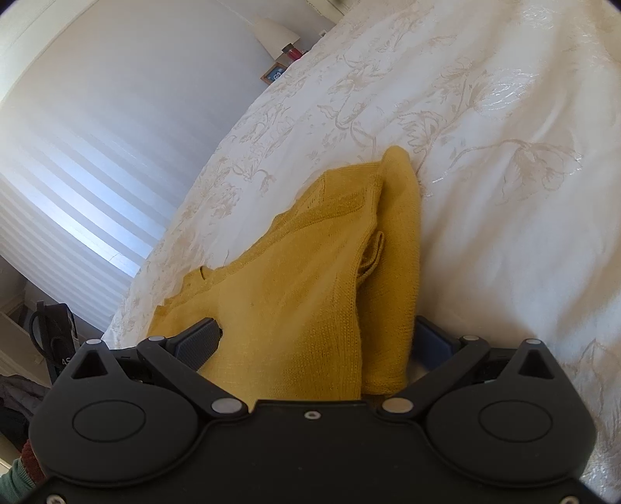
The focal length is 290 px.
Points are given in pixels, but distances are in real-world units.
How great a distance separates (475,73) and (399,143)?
3.74 inches

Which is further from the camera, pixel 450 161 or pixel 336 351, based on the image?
pixel 450 161

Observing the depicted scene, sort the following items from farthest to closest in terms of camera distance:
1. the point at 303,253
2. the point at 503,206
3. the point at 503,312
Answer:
the point at 303,253, the point at 503,206, the point at 503,312

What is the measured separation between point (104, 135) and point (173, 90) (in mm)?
471

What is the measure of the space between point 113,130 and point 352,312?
170.0 cm

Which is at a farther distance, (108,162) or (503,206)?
(108,162)

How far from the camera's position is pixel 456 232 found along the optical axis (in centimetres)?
12.9

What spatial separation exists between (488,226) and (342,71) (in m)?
0.398

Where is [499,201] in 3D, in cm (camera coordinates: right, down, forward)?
(8.9, -2.6, 11.8)

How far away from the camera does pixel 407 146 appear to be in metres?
0.200

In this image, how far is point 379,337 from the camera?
12.0 cm

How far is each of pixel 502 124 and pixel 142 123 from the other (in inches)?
66.34

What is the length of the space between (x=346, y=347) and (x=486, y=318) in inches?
2.37

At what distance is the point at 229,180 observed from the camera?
1.801 ft

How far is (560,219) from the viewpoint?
0.090 m

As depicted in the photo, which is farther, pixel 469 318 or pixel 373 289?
pixel 373 289

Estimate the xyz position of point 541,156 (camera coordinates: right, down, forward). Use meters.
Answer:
(0.115, -0.050, 0.107)

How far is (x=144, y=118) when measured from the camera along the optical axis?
4.177 feet

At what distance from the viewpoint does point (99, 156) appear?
1.182 meters

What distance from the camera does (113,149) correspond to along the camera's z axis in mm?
1217

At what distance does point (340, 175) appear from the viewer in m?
0.224

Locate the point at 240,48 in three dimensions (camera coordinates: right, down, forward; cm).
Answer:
(-46.6, -130.5, 144.5)

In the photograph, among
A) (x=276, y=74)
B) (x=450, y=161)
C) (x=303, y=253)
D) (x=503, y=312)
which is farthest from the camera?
(x=276, y=74)
